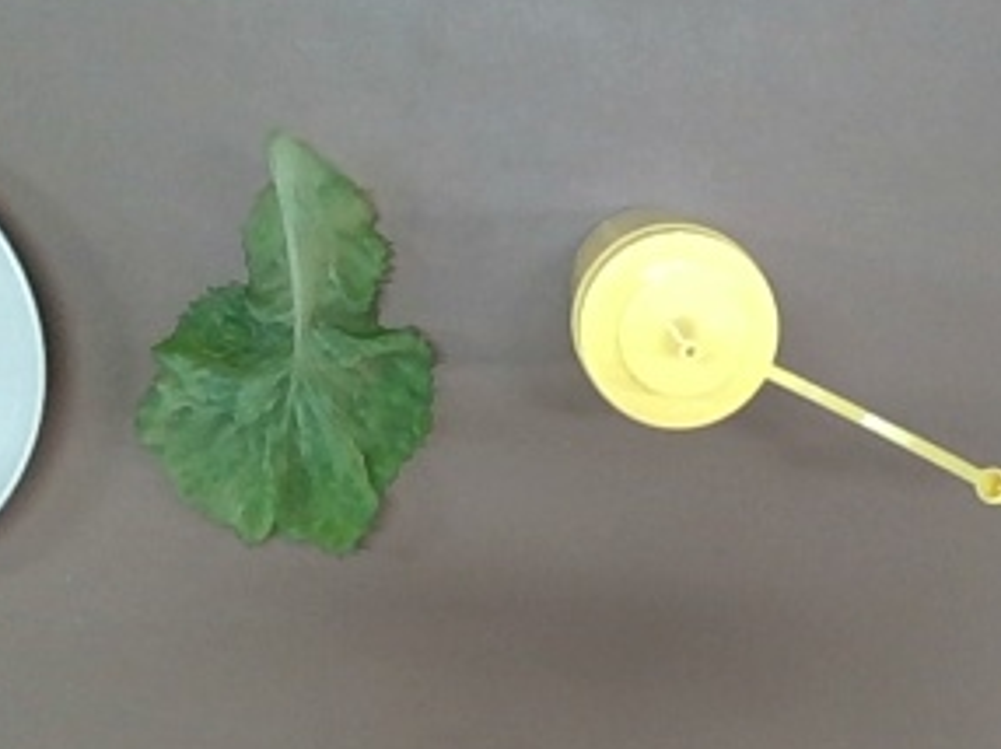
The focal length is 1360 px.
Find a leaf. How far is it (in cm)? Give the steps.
Pixel: (285, 407)
Edges: (218, 520), (380, 234)
Size in pixels = √((380 − 218)² + (520 − 234)²) = 329 px
Physical size ≈ 14.1 cm
Distance = focal length × physical size / size in pixels = 1360 × 14.1 / 329 = 58.3 cm
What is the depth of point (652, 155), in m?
0.57
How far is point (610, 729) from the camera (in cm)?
60.8
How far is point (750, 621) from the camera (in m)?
0.60
